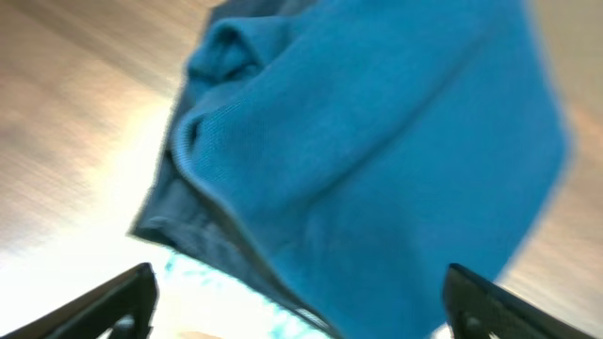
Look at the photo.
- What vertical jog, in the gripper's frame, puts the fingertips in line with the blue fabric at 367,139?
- Up: 13 millimetres.
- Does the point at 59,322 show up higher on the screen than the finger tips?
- No.
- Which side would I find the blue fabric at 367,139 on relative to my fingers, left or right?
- Right.
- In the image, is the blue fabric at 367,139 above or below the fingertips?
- Above.
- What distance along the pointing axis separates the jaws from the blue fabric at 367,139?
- Roughly 90 millimetres.
